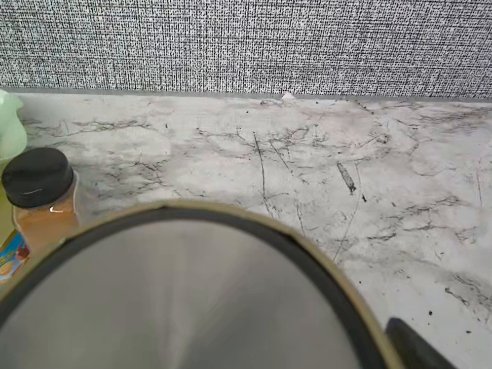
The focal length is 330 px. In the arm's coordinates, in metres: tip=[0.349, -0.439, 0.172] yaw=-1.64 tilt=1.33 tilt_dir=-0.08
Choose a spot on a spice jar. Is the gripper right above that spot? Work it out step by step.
Spice jar: at (39, 178)
Spot straight below the gripper: below the picture
Error right in the picture ≈ -0.114 m
Error up in the picture ≈ 0.112 m
Picture right, in the arm's axes = (cos(yaw), sin(yaw)) = (cos(-1.64), sin(-1.64)) = (-0.069, -0.998)
Picture up, in the arm's axes = (-sin(yaw), cos(yaw)) = (0.998, -0.069)
Move = error right * picture right + error up * picture up = -0.114 * (-0.069, -0.998) + 0.112 * (0.998, -0.069) = (0.120, 0.106) m
Target = tip + move = (0.349, -0.439) + (0.120, 0.106) = (0.469, -0.333) m
Distance to move = sqrt(0.120^2 + 0.106^2) = 0.160 m
Lined up (within 0.02 m)? 0.160 >= 0.02, so no
